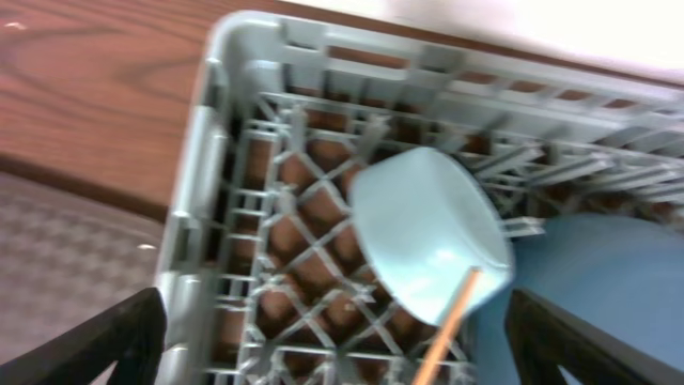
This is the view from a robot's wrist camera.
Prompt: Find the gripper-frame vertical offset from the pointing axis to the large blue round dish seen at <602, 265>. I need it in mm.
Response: It's 59mm down.

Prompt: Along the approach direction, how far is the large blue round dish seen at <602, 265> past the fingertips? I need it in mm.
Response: That'd be 103mm.

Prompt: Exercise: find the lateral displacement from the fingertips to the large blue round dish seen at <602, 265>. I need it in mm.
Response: That's 162mm to the right.

